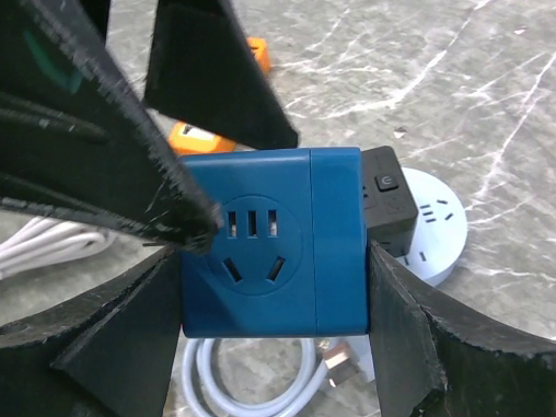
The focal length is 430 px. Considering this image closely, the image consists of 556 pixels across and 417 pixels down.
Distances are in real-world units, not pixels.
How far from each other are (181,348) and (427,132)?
289 mm

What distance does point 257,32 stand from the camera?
513 mm

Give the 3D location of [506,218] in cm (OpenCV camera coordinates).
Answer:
(18.8, 0.8, 34.8)

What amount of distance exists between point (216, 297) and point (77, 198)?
0.050 m

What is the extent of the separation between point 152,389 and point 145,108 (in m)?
0.072

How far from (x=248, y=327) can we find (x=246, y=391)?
0.660 feet

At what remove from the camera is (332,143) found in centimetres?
41.3

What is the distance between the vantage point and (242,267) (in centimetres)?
13.3

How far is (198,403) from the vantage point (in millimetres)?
303

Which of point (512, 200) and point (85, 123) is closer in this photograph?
point (85, 123)

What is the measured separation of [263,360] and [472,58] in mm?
367

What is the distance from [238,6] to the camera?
0.546 m

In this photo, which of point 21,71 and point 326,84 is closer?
point 21,71

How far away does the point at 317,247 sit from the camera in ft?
0.427

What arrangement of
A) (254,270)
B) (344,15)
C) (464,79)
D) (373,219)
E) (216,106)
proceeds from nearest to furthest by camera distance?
(254,270), (216,106), (373,219), (464,79), (344,15)

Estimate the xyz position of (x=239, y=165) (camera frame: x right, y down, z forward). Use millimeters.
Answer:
(-12, -13, 134)

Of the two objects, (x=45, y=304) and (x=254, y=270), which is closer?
(x=254, y=270)

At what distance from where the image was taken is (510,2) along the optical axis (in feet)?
1.572

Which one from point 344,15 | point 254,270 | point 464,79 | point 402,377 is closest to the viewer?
point 402,377

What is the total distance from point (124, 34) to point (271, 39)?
19.7 cm

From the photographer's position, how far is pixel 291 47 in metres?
0.491

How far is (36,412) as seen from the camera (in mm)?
66

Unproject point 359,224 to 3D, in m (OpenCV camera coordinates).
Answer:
(0.025, 0.005, 0.129)
